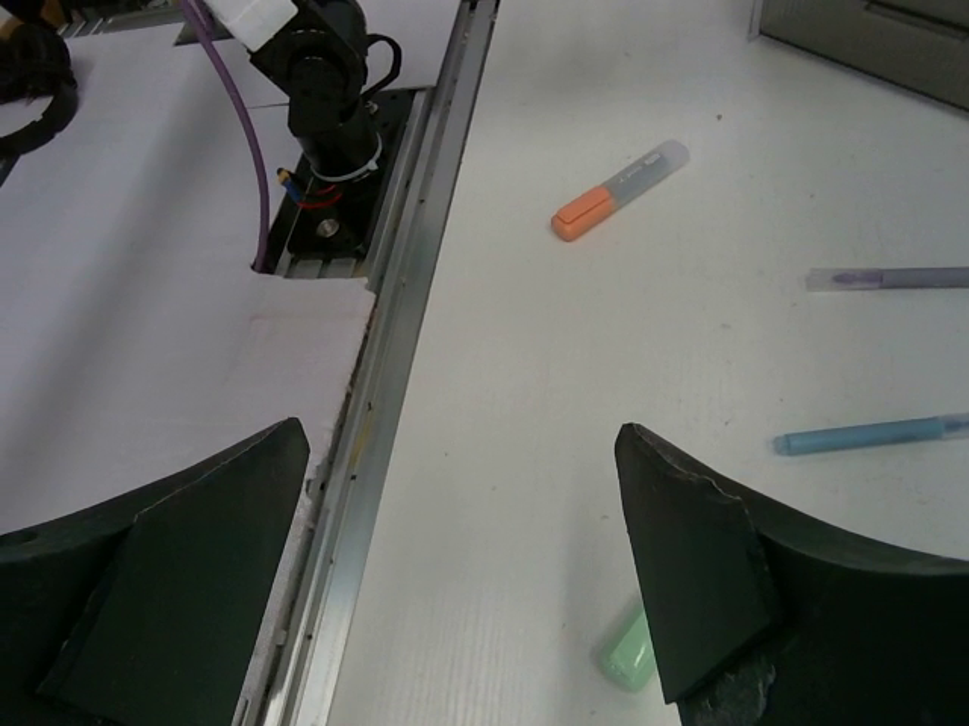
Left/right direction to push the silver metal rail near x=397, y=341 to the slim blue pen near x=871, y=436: right.
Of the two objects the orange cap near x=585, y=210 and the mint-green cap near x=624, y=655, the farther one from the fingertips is the orange cap.
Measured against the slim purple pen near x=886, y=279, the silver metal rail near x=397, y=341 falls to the left in the image.
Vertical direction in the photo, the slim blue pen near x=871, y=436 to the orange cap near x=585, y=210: up.
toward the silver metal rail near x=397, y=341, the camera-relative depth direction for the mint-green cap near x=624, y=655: farther
